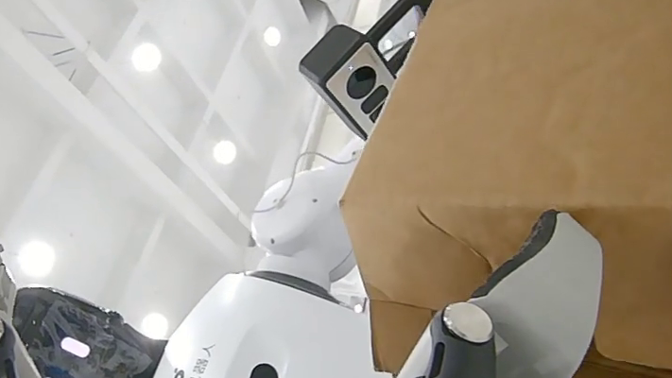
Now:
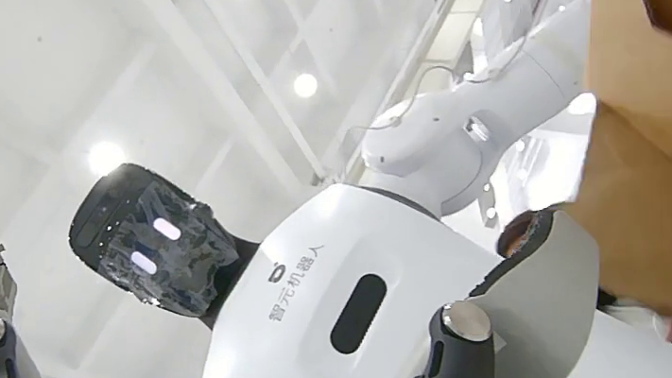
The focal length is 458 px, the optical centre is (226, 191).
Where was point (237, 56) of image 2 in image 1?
[155, 136]
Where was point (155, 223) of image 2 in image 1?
[62, 343]
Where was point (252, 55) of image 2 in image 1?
[170, 133]
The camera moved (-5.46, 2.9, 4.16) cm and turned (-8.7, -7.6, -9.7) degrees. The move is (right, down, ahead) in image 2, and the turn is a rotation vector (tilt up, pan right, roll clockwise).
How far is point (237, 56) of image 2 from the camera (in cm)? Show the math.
Match in image 1: (155, 136)
Lens distortion: small
Corrected for the turn = (155, 136) rotated by (8.7, 7.6, 9.7) degrees = (231, 58)
Shift in x = 231 - 237 = -6 px, too small to triangulate
Estimated depth ~ 401.2 cm
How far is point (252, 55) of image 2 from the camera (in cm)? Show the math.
Match in image 1: (170, 133)
Lens distortion: small
Corrected for the turn = (170, 133) rotated by (8.7, 7.6, 9.7) degrees = (247, 57)
Shift in x = 247 - 252 = -5 px, too small to triangulate
Estimated depth ~ 405.9 cm
